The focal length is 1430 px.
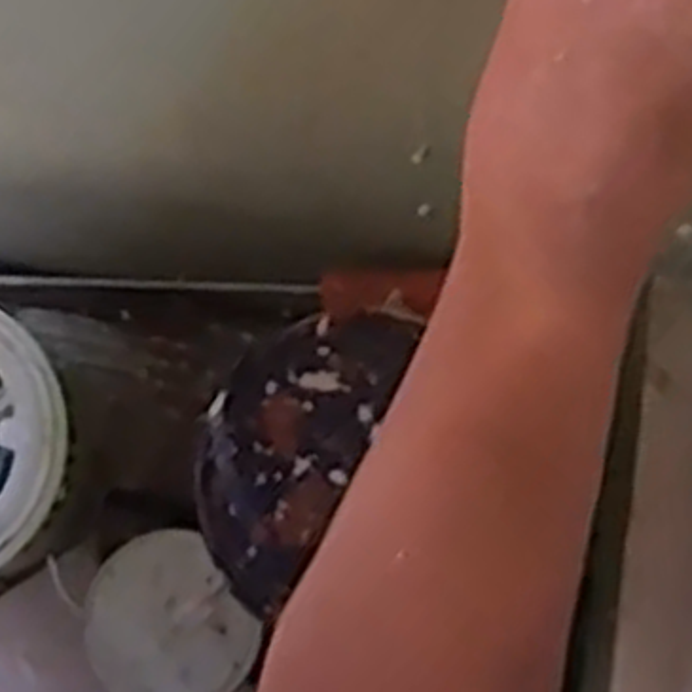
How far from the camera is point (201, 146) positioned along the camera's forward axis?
78.2cm

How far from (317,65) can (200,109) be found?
0.097 meters

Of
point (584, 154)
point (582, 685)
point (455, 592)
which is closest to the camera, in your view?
point (584, 154)

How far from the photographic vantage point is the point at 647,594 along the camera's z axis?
0.790 meters

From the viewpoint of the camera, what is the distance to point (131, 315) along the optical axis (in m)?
1.053

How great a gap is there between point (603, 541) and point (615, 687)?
0.270 ft

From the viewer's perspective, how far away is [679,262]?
2.643 ft

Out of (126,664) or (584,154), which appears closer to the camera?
(584,154)

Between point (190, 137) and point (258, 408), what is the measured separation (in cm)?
17.7

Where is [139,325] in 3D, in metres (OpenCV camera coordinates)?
(-0.153, -0.016, 1.057)

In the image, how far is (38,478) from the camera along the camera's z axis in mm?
855

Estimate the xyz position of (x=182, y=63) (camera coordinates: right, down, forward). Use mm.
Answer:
(-82, -142, 707)

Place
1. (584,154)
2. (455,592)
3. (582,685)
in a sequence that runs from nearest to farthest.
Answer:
(584,154) < (455,592) < (582,685)

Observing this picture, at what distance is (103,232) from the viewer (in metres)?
0.942

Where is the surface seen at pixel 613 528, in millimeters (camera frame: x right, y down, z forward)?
(146, 99, 810)

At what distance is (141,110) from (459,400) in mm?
465

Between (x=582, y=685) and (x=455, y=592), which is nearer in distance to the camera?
(x=455, y=592)

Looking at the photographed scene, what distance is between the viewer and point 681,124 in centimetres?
29.7

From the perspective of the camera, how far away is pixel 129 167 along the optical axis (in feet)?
2.737

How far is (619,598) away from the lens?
2.595 ft

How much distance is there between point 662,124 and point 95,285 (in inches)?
29.52

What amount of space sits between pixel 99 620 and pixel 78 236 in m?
0.255
